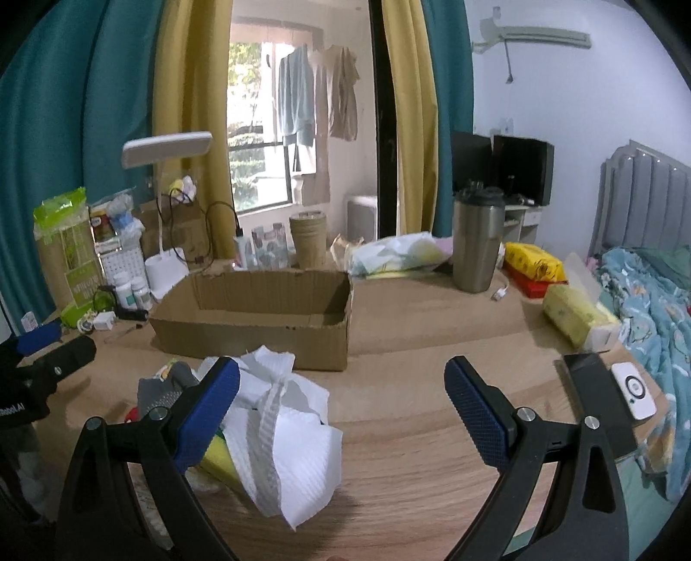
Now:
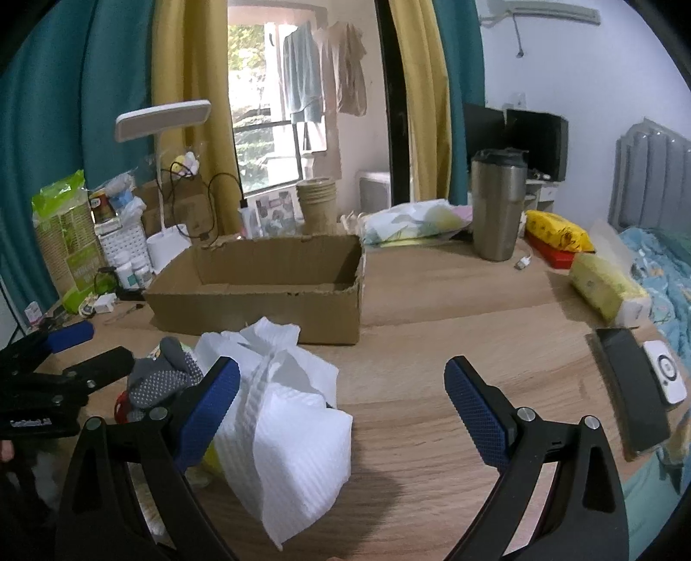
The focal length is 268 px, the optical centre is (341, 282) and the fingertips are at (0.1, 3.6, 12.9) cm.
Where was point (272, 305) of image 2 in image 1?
[270, 336]
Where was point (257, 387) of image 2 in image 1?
[270, 408]
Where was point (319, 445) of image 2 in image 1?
[317, 455]
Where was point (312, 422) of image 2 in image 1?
[310, 436]
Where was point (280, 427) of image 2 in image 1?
[285, 440]
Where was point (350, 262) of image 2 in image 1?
[339, 295]
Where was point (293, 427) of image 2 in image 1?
[295, 440]
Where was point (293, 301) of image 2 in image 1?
[290, 334]
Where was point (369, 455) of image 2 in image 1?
[356, 465]
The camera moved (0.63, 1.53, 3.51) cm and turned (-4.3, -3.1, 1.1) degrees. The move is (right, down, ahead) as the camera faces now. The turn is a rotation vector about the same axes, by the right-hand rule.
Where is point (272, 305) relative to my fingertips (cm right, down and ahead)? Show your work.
Same point in image 1: (270, 336)
Lens distortion: small
Corrected for the turn = (270, 336) rotated by (4.3, 3.1, -1.1) degrees = (287, 316)
Parallax in x = 287 - 272 = 15 px
Pixels from centre = 287 - 341 = -54 px
Depth = (focal length * move right - pixels from centre * move ahead) / parallax = (268 * 0.63 - (-54) * 3.51) / 15 = (168.84 - (-189.54)) / 15 = 358.38 / 15 = 23.9 cm
Right of the camera ≈ -6.3 cm
Down from the camera ≈ 2.1 cm
Offset = (right, down, depth) - fingertips = (-6.3, 2.1, 23.9) - (0.1, 3.6, 12.9) = (-6.4, -1.5, 11.0) cm
Between the fingers? no
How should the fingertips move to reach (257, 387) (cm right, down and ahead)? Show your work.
Same point in image 1: (270, 408)
Lens distortion: large, but it has little effect on this depth
Corrected for the turn = (270, 408) rotated by (4.3, 3.1, -1.1) degrees = (289, 384)
Parallax in x = 289 - 257 = 32 px
Pixels from centre = 289 - 341 = -52 px
Depth = (focal length * move right - pixels from centre * move ahead) / parallax = (268 * 0.63 - (-52) * 3.51) / 32 = (168.84 - (-182.52)) / 32 = 351.36 / 32 = 11.0 cm
Right of the camera ≈ -3.8 cm
Down from the camera ≈ 4.8 cm
Offset = (right, down, depth) - fingertips = (-3.8, 4.8, 11.0) - (0.1, 3.6, 12.9) = (-3.9, 1.2, -1.9) cm
Between the fingers? maybe
